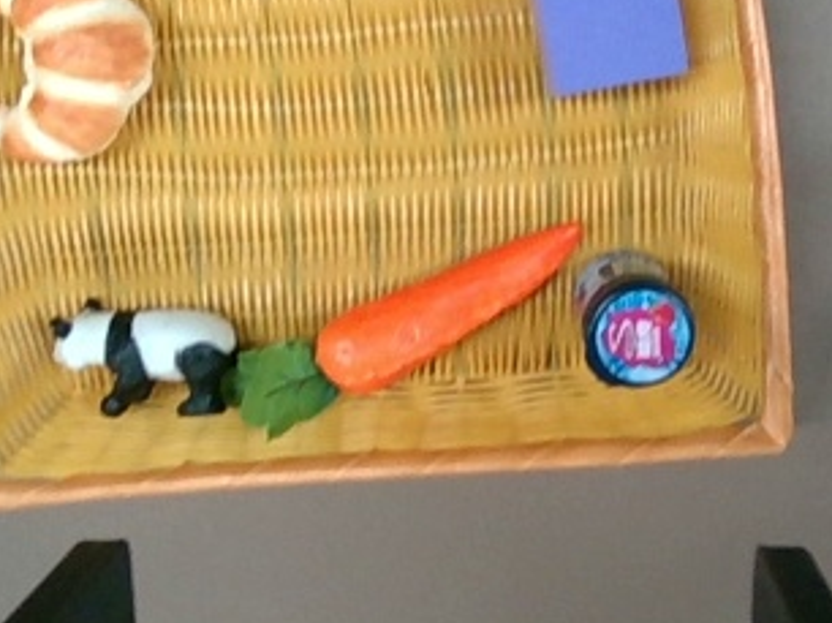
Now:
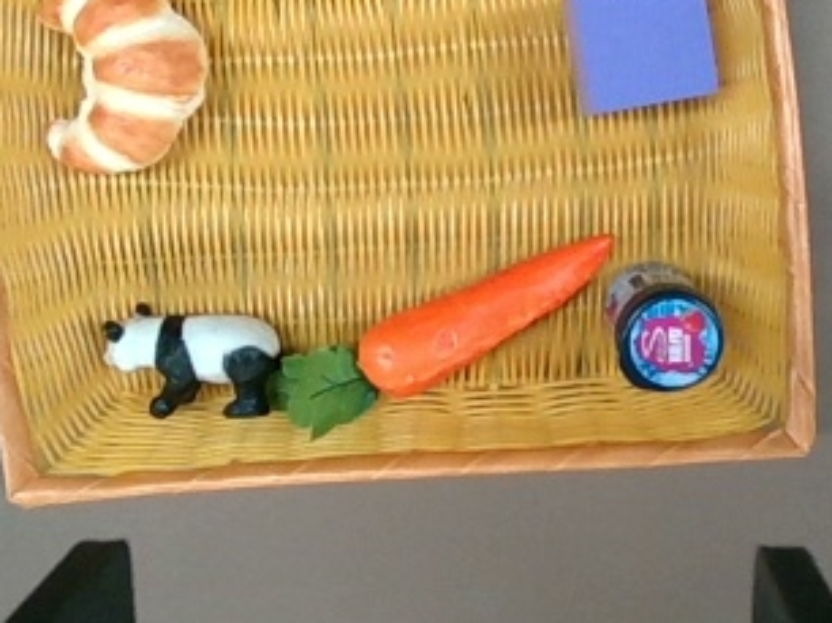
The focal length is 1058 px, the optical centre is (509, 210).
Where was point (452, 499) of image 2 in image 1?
[419, 496]
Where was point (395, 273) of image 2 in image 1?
[356, 263]
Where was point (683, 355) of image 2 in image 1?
[653, 349]
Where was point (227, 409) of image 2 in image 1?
[181, 407]
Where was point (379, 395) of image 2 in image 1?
[338, 392]
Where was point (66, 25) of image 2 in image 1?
[3, 8]
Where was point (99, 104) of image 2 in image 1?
[39, 91]
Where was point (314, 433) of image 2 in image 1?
[270, 433]
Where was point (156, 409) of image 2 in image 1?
[107, 408]
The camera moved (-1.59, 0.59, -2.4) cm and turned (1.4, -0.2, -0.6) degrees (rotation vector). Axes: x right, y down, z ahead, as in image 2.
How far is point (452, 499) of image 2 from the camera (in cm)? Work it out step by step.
In image 1: (419, 496)
Lens distortion: small
With the camera's turn undone = (419, 496) rotated by (-1.4, 0.2, 0.6) degrees = (419, 523)
Shift in x = 419 - 452 = -33 px
Pixels from centre = 419 - 509 = -90 px
Depth = (focal length × move right - pixels from centre × move ahead) / shift = (1058 × (-1.59) - (-90) × (-2.4)) / (-33) = (-1682.22 - 216) / (-33) = -1898.22 / (-33) = 57.5 cm
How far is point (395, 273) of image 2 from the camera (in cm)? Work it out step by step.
In image 1: (356, 263)
Lens distortion: small
With the camera's turn undone = (356, 263) rotated by (-1.4, 0.2, 0.6) degrees = (359, 287)
Shift in x = 359 - 395 = -36 px
Pixels from centre = 359 - 509 = -150 px
Depth = (focal length × move right - pixels from centre × move ahead) / shift = (1058 × (-1.59) - (-150) × (-2.4)) / (-36) = (-1682.22 - 360) / (-36) = -2042.22 / (-36) = 56.7 cm
